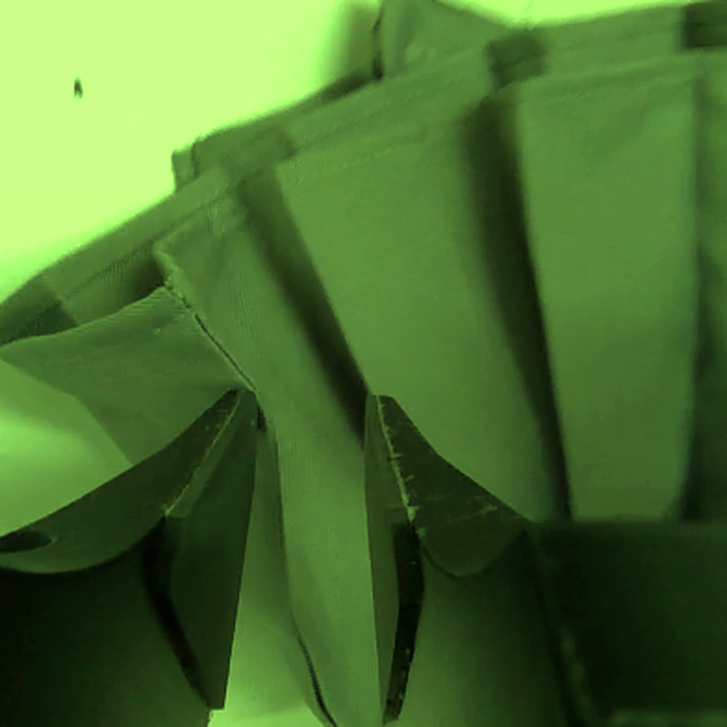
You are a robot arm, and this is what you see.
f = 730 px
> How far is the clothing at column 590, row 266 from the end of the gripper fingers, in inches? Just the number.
4.7
